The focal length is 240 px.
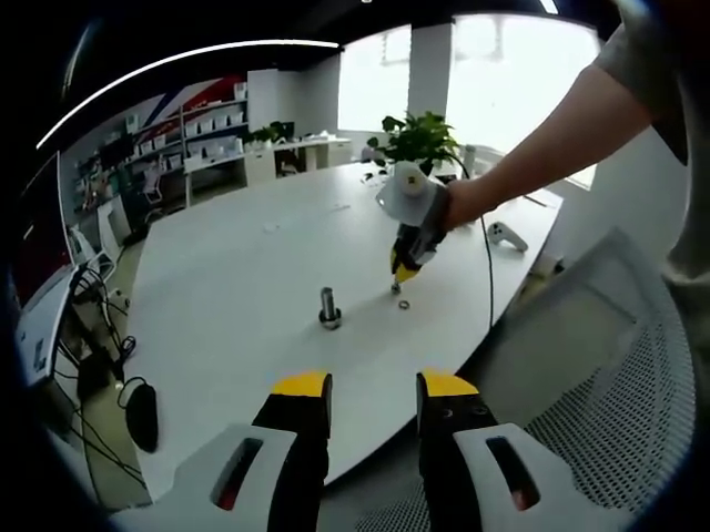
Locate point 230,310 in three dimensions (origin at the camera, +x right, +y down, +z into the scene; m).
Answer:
(-0.259, 0.075, 0.372)

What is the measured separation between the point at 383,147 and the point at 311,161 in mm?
2838

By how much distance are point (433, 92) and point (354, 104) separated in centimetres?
167.4

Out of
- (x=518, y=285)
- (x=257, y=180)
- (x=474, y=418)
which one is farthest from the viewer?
(x=257, y=180)

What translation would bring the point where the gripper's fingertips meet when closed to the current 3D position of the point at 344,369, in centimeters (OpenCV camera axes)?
(-3.4, 8.6, 17.7)

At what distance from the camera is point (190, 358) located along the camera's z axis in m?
0.28

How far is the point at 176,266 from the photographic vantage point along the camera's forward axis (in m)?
0.47

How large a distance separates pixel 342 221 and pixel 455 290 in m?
0.39

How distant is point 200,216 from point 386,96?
131.22 inches

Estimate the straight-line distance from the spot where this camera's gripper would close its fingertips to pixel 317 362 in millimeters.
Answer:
212

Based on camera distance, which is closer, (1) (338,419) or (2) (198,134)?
(1) (338,419)

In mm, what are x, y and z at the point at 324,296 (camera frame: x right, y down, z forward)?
(-67, 38, 329)

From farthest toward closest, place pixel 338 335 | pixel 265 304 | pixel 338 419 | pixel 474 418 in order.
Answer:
1. pixel 265 304
2. pixel 338 335
3. pixel 338 419
4. pixel 474 418

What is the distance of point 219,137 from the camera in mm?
3530

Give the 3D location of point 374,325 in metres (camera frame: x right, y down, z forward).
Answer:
(0.005, 0.088, 0.368)

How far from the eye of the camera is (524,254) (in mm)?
575

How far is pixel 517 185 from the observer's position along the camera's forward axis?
0.25 meters

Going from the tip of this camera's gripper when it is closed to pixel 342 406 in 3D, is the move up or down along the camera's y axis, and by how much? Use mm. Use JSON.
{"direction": "down", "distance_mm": 119}

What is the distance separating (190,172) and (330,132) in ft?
9.43

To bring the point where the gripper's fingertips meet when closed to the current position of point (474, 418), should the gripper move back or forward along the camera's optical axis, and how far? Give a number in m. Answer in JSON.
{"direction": "back", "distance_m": 0.058}

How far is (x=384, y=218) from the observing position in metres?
0.70

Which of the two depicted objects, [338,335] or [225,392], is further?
[338,335]

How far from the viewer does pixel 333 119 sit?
3764mm

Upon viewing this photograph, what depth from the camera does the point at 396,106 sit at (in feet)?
9.33

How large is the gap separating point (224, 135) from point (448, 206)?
208.46 inches

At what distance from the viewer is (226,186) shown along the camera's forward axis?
11.880ft
